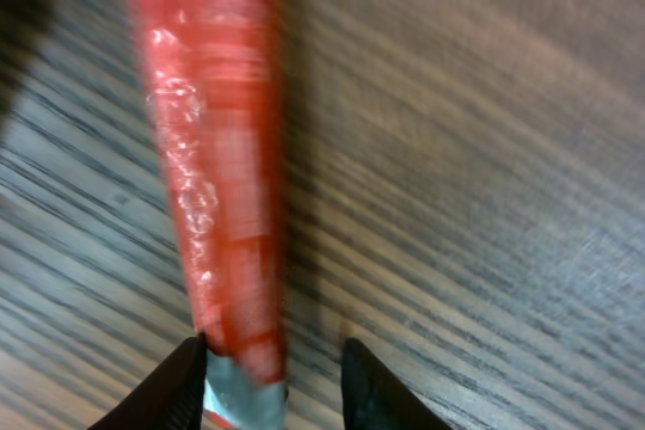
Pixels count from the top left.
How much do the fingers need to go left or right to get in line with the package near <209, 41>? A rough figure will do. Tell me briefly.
I'd say 1 cm left.

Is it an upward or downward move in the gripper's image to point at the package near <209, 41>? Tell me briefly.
Should be up.

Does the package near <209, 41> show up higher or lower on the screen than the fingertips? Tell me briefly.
The package near <209, 41> is higher in the shot.

